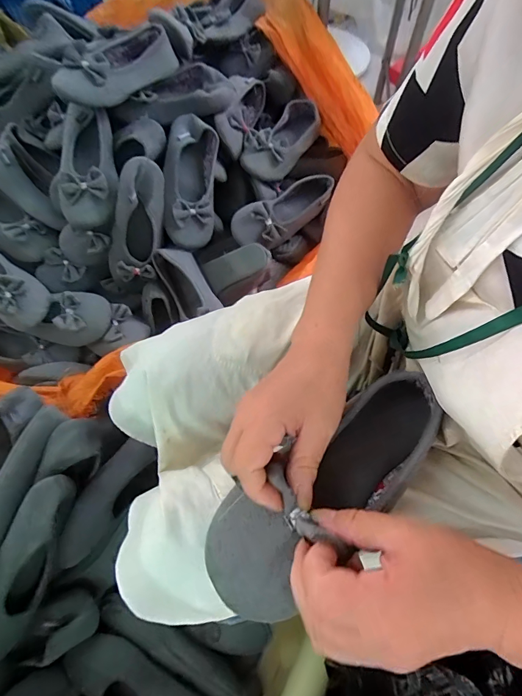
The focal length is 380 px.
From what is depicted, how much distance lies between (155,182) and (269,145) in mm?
249

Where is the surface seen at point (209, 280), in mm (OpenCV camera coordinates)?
(-99, -130, 731)

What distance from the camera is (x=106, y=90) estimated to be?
63.7 centimetres

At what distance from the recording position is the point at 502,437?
0.733ft

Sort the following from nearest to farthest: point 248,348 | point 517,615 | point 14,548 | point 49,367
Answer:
point 517,615, point 248,348, point 14,548, point 49,367

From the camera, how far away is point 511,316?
0.219 meters

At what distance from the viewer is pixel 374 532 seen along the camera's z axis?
0.768 ft

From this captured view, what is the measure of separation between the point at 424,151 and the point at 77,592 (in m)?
0.689

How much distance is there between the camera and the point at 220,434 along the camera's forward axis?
417 mm

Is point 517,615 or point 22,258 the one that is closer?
point 517,615

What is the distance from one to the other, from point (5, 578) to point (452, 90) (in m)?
0.673

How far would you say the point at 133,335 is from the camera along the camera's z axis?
0.704 metres

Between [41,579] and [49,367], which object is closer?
[41,579]

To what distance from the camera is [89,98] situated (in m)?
0.635

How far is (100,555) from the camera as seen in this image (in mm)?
569

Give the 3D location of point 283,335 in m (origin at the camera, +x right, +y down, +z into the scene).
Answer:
(0.023, -0.013, 0.390)

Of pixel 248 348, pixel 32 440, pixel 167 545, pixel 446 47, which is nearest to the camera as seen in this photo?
pixel 446 47

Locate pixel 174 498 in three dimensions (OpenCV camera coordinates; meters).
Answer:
(-0.075, 0.130, 0.330)

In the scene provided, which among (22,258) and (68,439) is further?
(22,258)

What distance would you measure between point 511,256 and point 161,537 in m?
0.322

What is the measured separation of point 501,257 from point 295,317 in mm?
210

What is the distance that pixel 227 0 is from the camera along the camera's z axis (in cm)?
86.7

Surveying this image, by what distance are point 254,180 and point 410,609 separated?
2.402 feet
